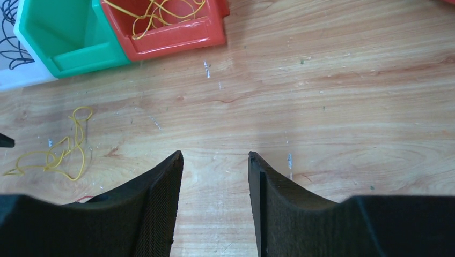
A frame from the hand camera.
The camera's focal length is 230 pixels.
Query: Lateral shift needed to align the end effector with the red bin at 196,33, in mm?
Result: Looks like 25 millimeters left.
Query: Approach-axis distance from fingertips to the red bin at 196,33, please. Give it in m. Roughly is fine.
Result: Estimated 0.15 meters.
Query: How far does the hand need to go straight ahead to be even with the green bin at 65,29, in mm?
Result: Estimated 238 millimeters.
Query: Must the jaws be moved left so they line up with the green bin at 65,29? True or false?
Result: True.
